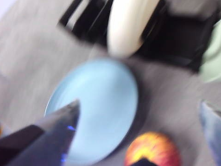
The move that takes the tool tip to the apple at (153,154), in its own frame, is 1.6 centimeters to the right, 12.7 centimeters down and 8.9 centimeters forward.
From the fingertips, the distance to the blue plate at (97,105) comes to 28.8 centimeters.
